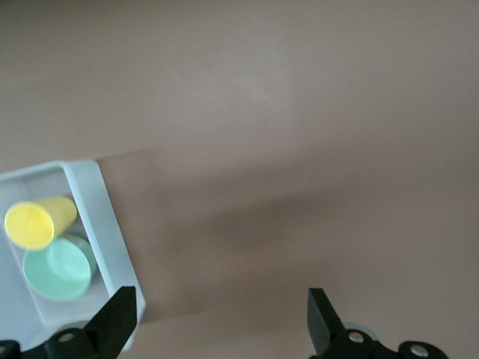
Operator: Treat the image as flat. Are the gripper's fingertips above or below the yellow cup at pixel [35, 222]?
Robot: below
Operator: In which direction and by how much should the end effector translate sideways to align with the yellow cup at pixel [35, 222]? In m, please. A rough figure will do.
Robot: 0.31 m left
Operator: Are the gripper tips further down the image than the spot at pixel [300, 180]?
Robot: yes
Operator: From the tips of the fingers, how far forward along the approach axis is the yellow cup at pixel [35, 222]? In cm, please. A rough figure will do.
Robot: 28 cm
